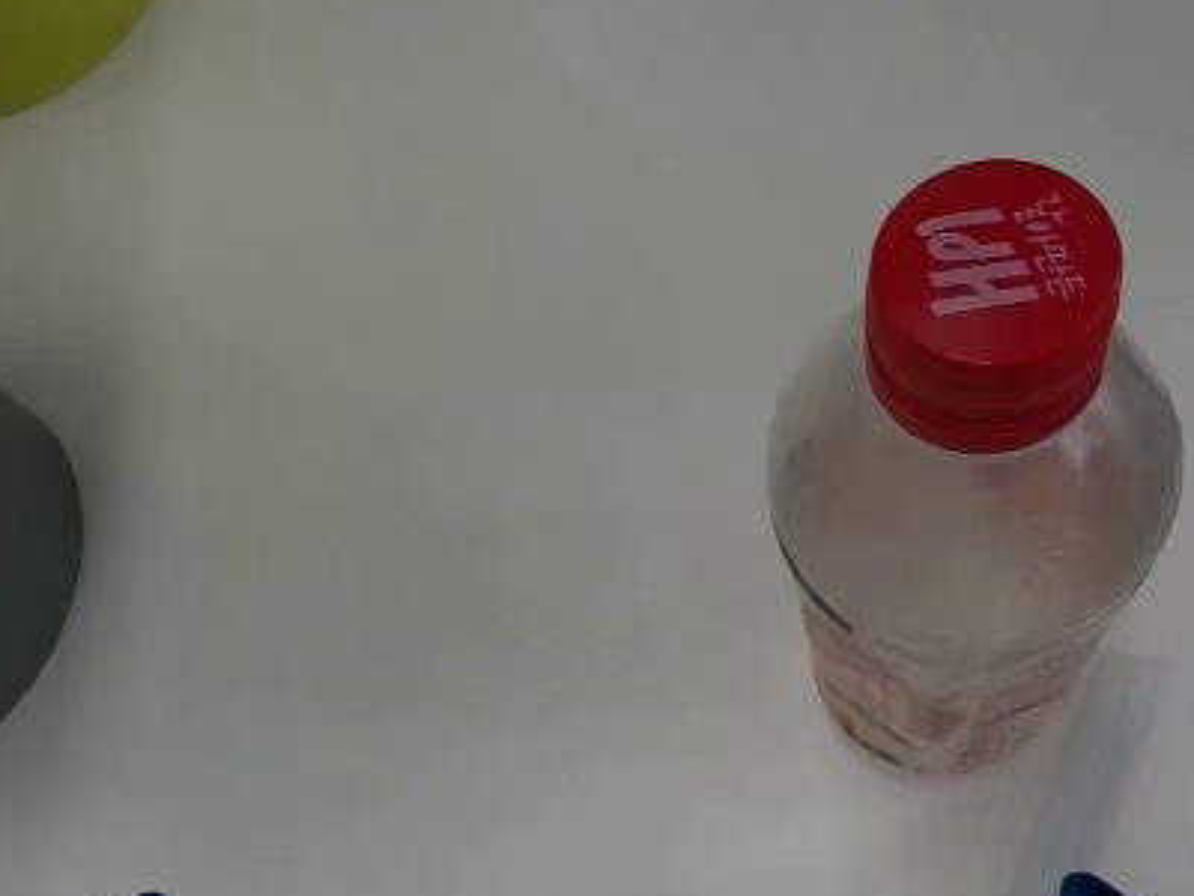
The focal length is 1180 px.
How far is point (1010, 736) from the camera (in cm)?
29.0
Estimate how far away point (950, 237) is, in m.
0.143
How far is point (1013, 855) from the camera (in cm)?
31.8
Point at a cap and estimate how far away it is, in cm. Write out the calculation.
Position in the image: (983, 306)
Opposite edges: (994, 159), (994, 449)
Apparent span = 449 - 159 = 290 px
Actual span ~ 3.6 cm
Depth = focal length * actual span / apparent span = 1180 * 3.6 / 290 = 14.6 cm
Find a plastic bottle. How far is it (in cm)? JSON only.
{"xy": [959, 500], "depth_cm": 17.0}
